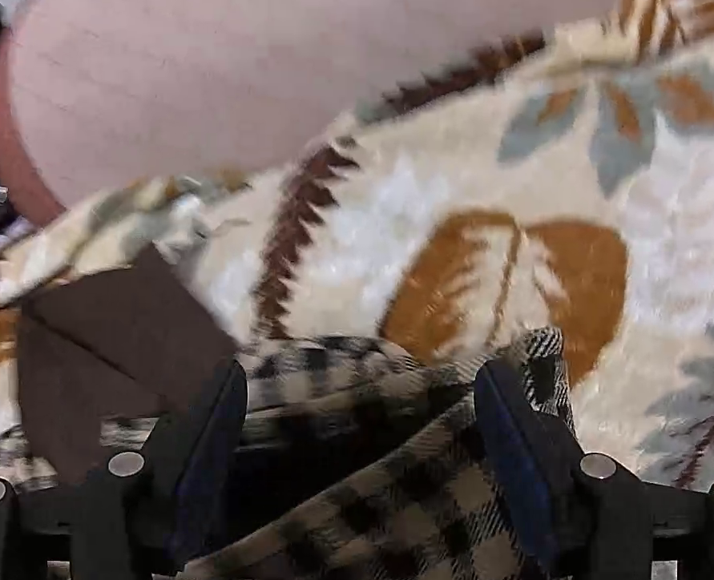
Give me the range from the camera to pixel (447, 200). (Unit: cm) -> approximately 27.9cm
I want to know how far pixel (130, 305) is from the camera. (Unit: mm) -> approximately 279mm
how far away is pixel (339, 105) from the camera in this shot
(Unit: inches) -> approximately 13.3in
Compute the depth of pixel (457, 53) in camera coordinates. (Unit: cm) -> approximately 30.7cm
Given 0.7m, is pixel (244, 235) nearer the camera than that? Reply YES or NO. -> YES
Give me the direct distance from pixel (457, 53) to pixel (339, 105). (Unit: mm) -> approximately 93mm
